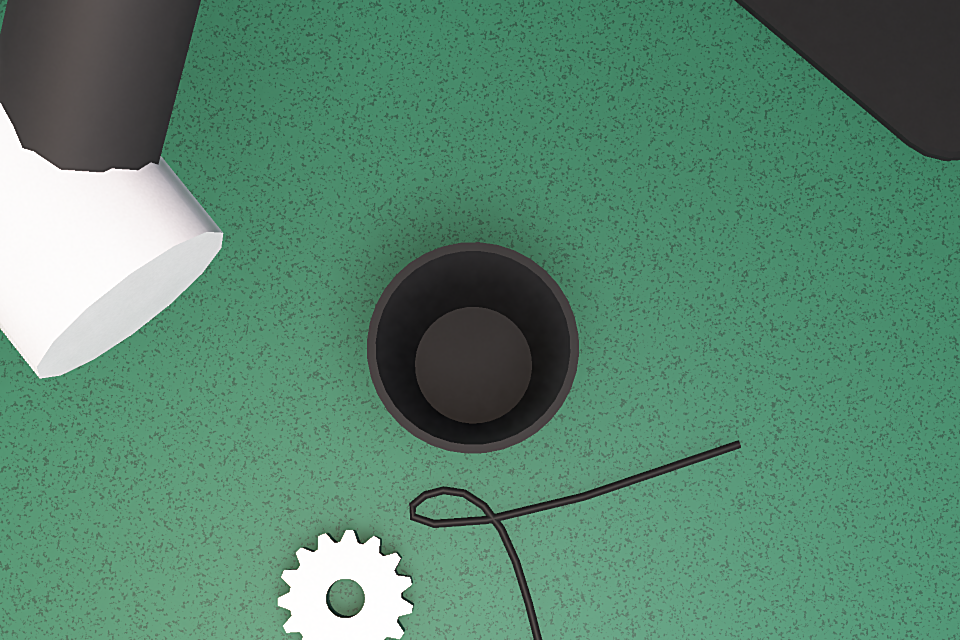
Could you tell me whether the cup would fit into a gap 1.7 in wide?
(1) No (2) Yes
(1) No
